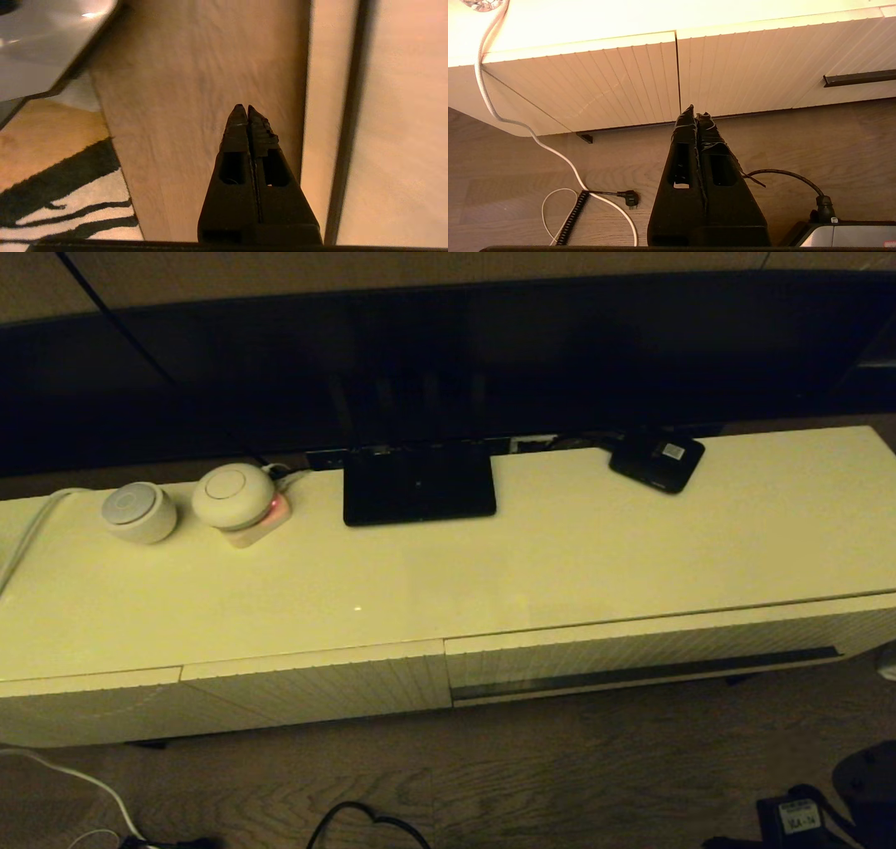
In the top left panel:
[INFO] distance camera to the striped rug @ [52, 195]: 54.1 centimeters.
[INFO] camera depth of the spot at pixel [27, 179]: 51.6 centimeters.
[INFO] depth reading for the spot at pixel [207, 40]: 48.6 centimeters.
[INFO] deeper of the spot at pixel [47, 50] and the spot at pixel [282, 124]: The spot at pixel [282, 124].
[INFO] more remote of the spot at pixel [431, 103] and the spot at pixel [191, 156]: The spot at pixel [191, 156].
